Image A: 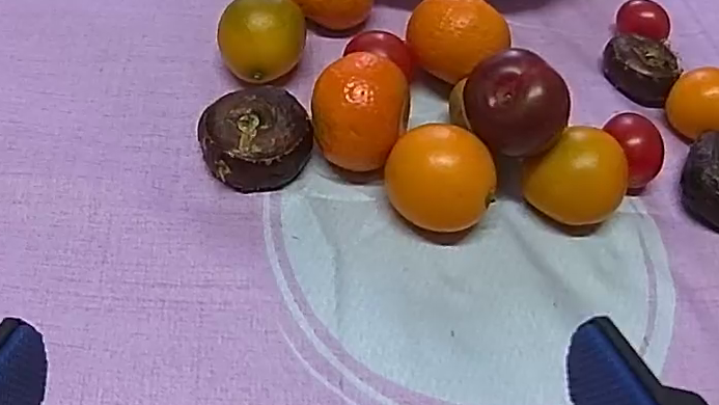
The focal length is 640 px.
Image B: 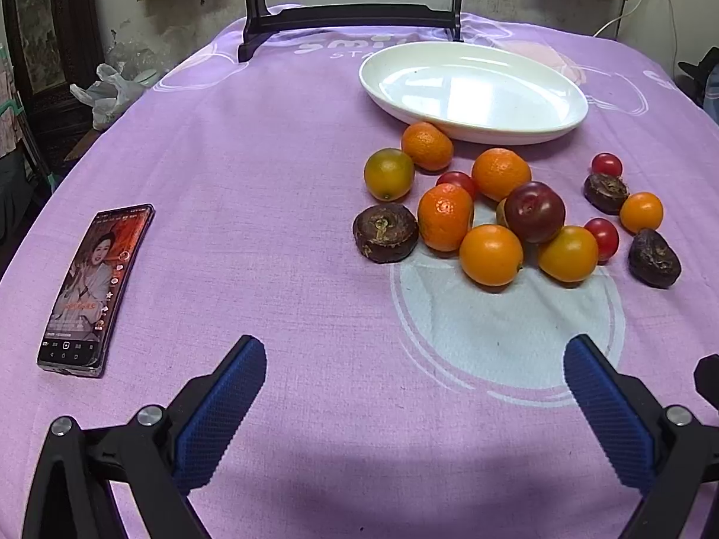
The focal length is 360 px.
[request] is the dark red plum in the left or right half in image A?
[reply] right
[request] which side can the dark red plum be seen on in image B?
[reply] right
